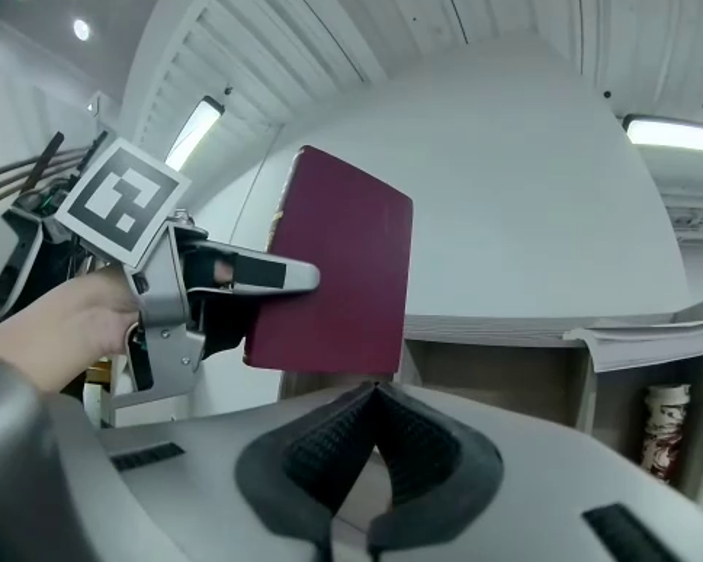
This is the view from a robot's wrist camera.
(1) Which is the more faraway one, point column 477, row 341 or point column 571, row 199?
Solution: Point column 571, row 199
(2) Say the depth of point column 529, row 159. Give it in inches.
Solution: 17.4 inches
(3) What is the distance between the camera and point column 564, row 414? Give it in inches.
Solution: 10.0 inches
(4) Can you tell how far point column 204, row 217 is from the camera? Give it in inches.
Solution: 79.5 inches
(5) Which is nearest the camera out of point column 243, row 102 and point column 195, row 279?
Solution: Point column 195, row 279
